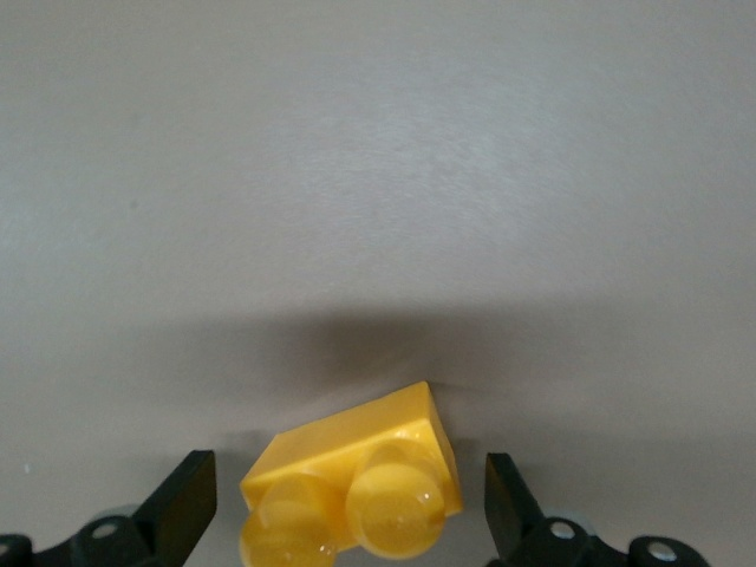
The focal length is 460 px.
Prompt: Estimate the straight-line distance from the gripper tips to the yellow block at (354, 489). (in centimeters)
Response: 4.6 cm

